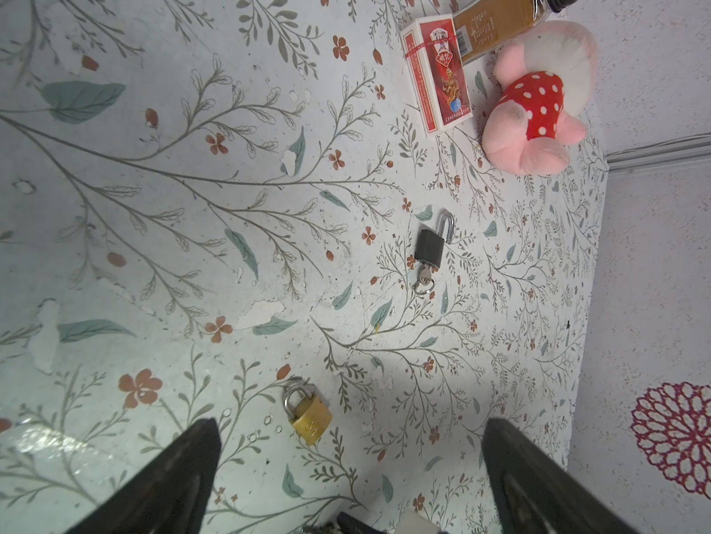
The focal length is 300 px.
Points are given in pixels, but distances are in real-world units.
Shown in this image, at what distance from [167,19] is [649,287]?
0.877 m

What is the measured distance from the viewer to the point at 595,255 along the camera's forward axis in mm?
663

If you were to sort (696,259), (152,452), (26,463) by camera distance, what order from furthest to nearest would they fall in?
(696,259), (152,452), (26,463)

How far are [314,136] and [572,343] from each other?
2.069 feet

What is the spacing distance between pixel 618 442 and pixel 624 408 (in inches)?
2.43

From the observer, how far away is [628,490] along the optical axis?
567 mm

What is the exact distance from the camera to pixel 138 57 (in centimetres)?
15.1

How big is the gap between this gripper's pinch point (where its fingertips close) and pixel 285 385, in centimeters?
12.7

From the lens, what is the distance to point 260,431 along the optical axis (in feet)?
0.654

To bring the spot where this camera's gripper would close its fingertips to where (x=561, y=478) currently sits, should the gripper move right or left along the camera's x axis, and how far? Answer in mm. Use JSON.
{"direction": "right", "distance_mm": 47}

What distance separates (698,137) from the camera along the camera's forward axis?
62.8 cm

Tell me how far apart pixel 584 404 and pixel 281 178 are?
77.8 cm

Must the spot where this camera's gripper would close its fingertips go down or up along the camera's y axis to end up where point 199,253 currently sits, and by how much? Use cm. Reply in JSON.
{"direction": "up", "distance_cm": 5.7}

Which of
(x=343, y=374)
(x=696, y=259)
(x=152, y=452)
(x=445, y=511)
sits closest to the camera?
(x=152, y=452)

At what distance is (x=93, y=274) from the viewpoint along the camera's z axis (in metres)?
0.143

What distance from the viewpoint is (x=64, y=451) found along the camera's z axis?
139 mm

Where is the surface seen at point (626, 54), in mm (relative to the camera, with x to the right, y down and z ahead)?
(482, -352, 534)

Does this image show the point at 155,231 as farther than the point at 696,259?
No

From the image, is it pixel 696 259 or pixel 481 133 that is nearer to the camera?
pixel 481 133

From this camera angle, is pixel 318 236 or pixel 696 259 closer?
pixel 318 236

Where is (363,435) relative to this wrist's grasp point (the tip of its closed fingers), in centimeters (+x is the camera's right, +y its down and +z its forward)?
(0.8, 8.5, 16.1)

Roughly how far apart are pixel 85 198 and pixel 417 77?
0.862ft

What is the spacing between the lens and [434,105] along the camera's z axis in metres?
0.274

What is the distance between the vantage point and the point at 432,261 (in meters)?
0.288

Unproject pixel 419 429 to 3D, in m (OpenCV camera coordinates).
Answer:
(0.064, 0.154, 0.304)

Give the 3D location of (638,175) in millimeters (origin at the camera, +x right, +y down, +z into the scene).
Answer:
(661, -198, 702)

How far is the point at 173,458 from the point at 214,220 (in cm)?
12.7
